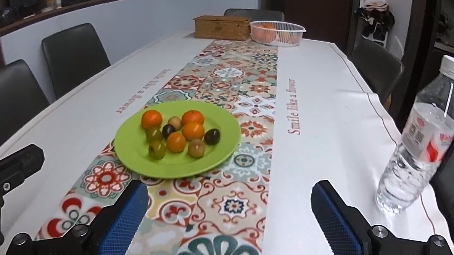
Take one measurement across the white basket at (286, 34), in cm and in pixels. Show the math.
Physical span ≈ 23.5 cm
Edges: (250, 31), (302, 35)
Apparent span = √((302 - 250)² + (35 - 31)²) = 52 px
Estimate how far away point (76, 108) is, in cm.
50.7
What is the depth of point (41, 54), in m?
0.837
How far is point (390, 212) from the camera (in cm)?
26.0
